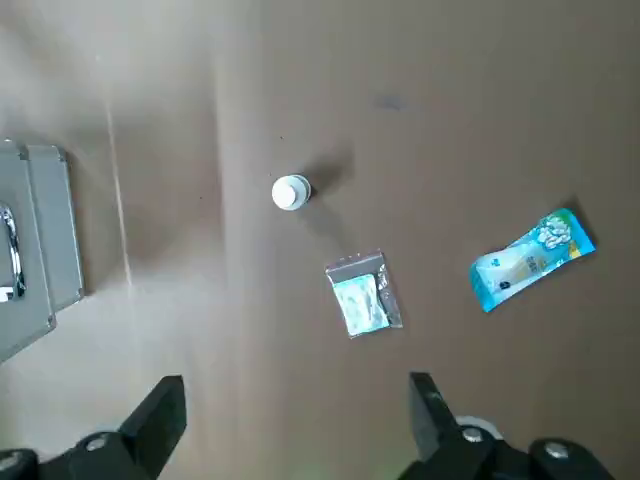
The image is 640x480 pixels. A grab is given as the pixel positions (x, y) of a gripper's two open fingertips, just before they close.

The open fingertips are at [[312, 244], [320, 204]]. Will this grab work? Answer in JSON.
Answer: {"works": false, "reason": "misses"}

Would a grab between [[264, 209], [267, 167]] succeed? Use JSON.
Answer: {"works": false, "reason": "misses"}

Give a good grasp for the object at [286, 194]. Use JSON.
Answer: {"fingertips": [[279, 170], [299, 214]]}

